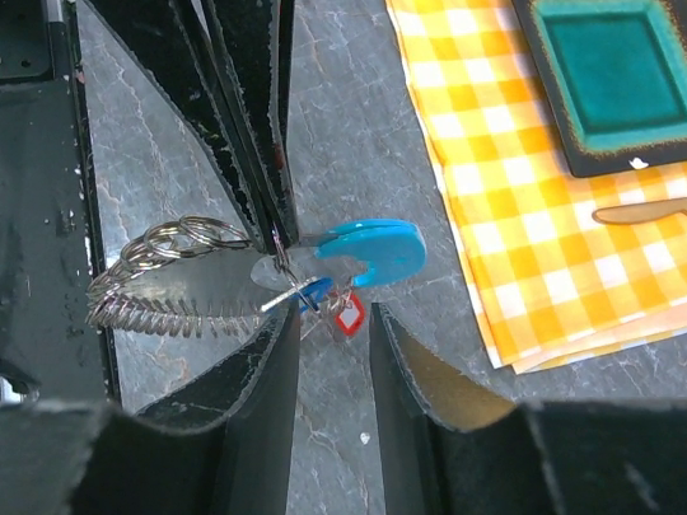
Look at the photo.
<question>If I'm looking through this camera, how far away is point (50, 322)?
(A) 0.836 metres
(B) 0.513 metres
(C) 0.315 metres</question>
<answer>C</answer>
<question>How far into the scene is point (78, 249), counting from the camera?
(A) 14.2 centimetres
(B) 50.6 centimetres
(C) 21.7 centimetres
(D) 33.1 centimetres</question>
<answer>D</answer>
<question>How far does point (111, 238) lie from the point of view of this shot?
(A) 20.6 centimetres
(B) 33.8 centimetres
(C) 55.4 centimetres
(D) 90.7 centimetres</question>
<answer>B</answer>
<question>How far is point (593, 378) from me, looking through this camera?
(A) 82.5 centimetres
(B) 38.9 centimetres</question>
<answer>B</answer>
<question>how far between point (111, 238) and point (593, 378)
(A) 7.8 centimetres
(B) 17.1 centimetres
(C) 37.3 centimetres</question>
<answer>C</answer>
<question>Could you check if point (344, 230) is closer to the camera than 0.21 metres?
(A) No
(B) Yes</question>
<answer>B</answer>
